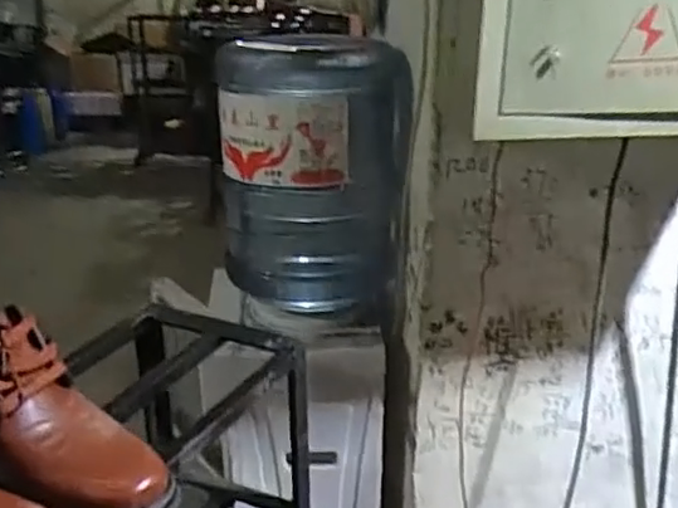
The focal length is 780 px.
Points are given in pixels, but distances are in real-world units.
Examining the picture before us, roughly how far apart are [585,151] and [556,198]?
0.072 m

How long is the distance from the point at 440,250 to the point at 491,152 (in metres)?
0.150

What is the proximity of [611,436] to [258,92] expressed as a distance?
2.443 feet

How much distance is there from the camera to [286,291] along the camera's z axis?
112.1 centimetres

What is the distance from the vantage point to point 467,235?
1.030 m

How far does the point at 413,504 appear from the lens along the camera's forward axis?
120.9 cm

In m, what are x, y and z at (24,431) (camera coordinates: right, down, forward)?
(-0.238, 0.135, 0.596)

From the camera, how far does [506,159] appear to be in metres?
1.009

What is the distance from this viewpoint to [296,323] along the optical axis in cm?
117.7

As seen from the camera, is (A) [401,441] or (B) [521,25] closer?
(B) [521,25]

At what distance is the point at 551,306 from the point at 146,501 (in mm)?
698

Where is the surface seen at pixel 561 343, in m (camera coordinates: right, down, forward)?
(0.325, 0.131, 1.135)

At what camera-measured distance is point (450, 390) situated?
3.669 feet

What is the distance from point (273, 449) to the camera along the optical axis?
115.8 cm

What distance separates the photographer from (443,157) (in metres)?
0.999

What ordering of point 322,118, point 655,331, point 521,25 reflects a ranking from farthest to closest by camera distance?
point 655,331
point 322,118
point 521,25

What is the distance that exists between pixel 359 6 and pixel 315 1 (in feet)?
0.607

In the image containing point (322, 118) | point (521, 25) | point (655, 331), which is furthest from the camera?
point (655, 331)

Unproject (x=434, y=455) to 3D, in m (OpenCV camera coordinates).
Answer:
(0.143, 0.302, 1.167)

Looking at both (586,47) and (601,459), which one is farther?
(601,459)

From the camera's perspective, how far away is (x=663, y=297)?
110.8cm

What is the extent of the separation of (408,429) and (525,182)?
1.343ft
